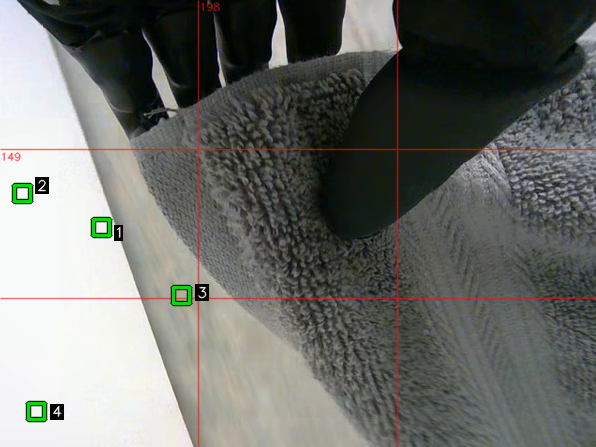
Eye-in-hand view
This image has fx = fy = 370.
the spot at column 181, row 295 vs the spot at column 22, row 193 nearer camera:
spot at column 22, row 193
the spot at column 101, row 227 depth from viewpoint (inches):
26
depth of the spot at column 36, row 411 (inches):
19
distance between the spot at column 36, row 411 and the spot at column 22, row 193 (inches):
13
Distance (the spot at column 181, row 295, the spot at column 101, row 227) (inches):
7
